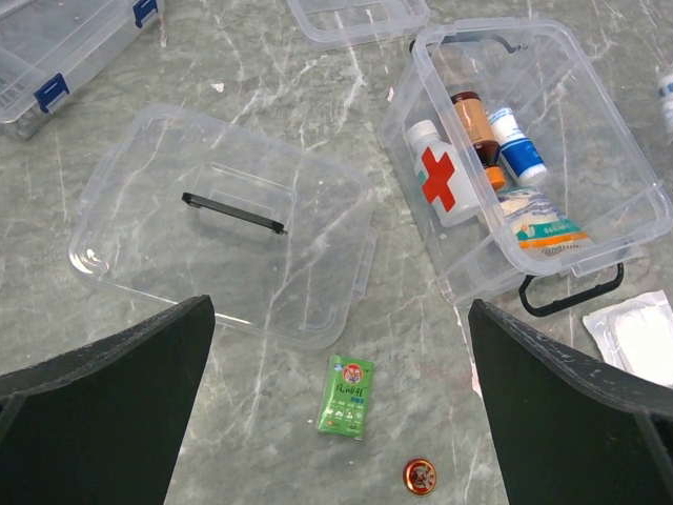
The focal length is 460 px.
**Question:** Set the gripper width for the green sachet at (346, 395): how wide is it?
**Answer:** 3.4 centimeters

**Question:** Figure out the length of the green sachet at (346, 395).
**Answer:** 5.7 centimeters

